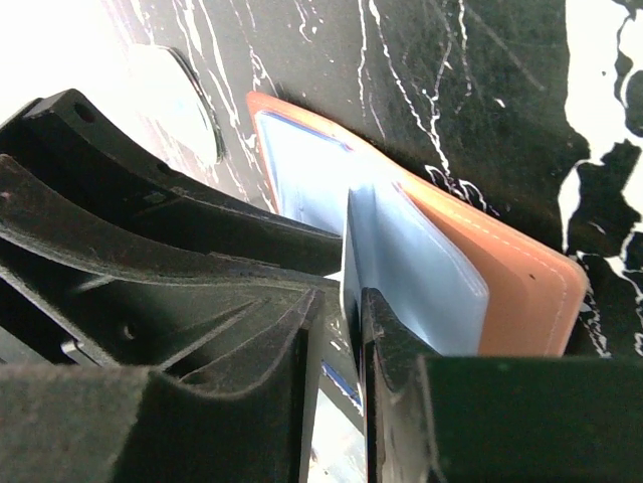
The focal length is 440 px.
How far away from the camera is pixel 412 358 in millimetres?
83

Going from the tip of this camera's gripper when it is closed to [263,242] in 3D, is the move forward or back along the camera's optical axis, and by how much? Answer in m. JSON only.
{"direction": "forward", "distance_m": 0.030}

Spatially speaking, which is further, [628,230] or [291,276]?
[291,276]

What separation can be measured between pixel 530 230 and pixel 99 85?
588 mm

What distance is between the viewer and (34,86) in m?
0.535

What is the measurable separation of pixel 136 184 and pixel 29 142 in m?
0.033

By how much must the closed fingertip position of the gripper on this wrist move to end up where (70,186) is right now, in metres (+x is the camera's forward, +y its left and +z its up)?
(0.010, 0.093, 0.038)

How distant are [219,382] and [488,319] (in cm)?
7.8

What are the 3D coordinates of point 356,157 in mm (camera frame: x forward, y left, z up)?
(143, -12, 27)

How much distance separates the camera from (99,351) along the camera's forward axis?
0.136 m

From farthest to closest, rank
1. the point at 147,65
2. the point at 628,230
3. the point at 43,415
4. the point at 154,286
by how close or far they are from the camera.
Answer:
the point at 147,65 > the point at 154,286 > the point at 628,230 > the point at 43,415

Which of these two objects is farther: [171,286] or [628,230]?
[171,286]

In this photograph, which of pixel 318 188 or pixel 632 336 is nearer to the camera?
pixel 632 336

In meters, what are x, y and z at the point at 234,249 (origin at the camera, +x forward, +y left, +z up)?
(0.179, 0.034, -0.003)

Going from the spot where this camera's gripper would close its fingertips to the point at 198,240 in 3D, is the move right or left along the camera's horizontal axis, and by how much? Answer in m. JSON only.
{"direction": "left", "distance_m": 0.054}

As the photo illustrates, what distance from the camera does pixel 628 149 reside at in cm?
7.4

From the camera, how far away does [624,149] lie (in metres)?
0.074

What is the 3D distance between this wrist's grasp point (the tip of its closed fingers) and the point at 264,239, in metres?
0.046

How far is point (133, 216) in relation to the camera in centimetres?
16.9

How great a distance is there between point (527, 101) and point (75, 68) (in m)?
0.588

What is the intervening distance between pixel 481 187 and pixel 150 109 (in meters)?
0.384

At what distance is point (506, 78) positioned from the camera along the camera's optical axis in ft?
0.292

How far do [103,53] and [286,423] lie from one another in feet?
1.867

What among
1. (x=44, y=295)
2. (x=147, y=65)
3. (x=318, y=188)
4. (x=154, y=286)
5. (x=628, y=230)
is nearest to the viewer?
(x=628, y=230)

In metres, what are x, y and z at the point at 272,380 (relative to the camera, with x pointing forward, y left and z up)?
(0.072, 0.008, -0.023)

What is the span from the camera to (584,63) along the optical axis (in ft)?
0.242

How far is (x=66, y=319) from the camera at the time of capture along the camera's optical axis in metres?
0.128
